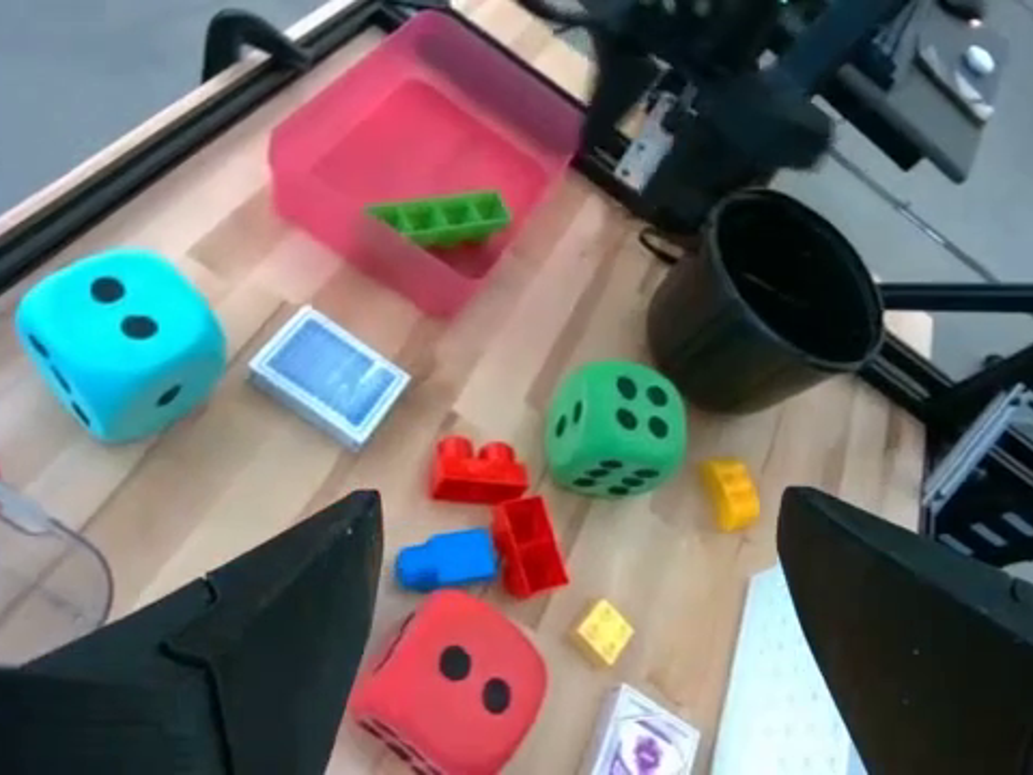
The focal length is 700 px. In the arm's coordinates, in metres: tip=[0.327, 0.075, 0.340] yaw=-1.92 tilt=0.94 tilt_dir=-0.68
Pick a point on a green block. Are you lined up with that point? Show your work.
Green block: pixel (616, 412)
Where the gripper would land if lowered vertically: (294, 716)
Error right in the image ≈ 0.178 m
Error up in the image ≈ 0.193 m
Image right, in the arm's axes = (cos(yaw), sin(yaw)) = (cos(-1.92), sin(-1.92)) = (-0.342, -0.940)
Image up, in the arm's axes = (-sin(yaw), cos(yaw)) = (0.940, -0.342)
Move = error right × image right + error up × image up = 0.178 × (-0.342, -0.940) + 0.193 × (0.940, -0.342) = (0.121, -0.233) m
Goal = tip + move = (0.327, 0.075) + (0.121, -0.233) = (0.448, -0.158) m
Distance to move = √(0.121² + (-0.233)²) = 0.263 m
Lined up (within 0.02 m)? 0.263 ≥ 0.02, so no
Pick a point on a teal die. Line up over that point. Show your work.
Teal die: pixel (123, 341)
Where the gripper would land if lowered vertically: (294, 716)
Error right in the image ≈ -0.125 m
Error up in the image ≈ 0.172 m
Image right, in the arm's axes = (cos(yaw), sin(yaw)) = (cos(-1.92), sin(-1.92)) = (-0.342, -0.940)
Image up, in the arm's axes = (-sin(yaw), cos(yaw)) = (0.940, -0.342)
Move = error right × image right + error up × image up = -0.125 × (-0.342, -0.940) + 0.172 × (0.940, -0.342) = (0.204, 0.059) m
Goal = tip + move = (0.327, 0.075) + (0.204, 0.059) = (0.531, 0.134) m
Distance to move = √(0.204² + 0.059²) = 0.212 m
Already lined up (within 0.02 m)? 0.212 ≥ 0.02, so no
